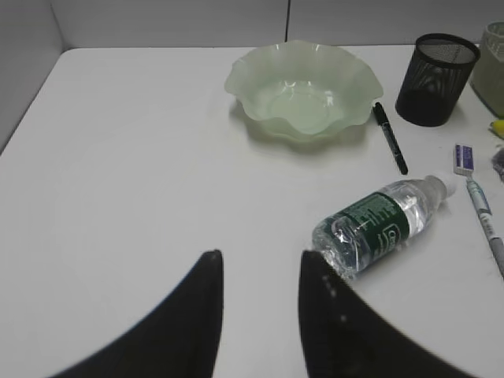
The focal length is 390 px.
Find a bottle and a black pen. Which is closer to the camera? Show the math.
Bottle: at (352, 238), depth ≈ 36.0 cm
Black pen: at (380, 116), depth ≈ 56.6 cm
Compare the depths: 36.0 < 56.6
Closer to the camera: bottle
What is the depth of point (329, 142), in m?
0.531
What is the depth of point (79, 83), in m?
0.621
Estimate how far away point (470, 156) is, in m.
0.501
